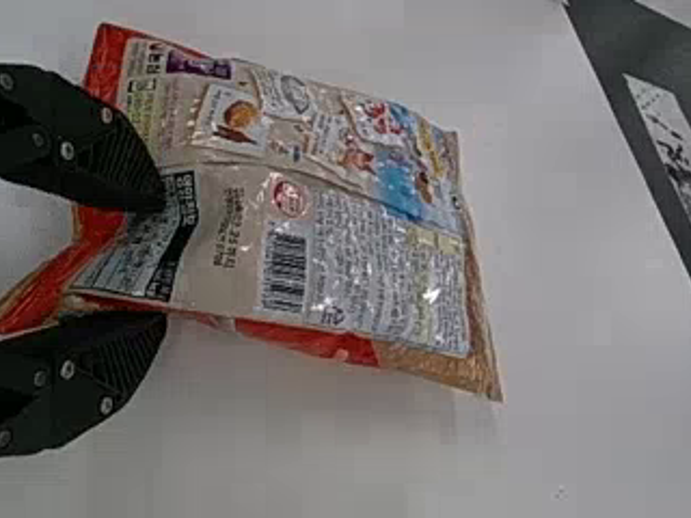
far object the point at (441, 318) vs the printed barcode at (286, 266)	The point at (441, 318).
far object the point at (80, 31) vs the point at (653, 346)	The point at (653, 346).
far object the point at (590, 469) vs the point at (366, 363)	The point at (590, 469).
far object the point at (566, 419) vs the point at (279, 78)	The point at (566, 419).
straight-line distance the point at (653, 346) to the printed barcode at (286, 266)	30.1 centimeters.
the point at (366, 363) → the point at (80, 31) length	23.7 centimeters.
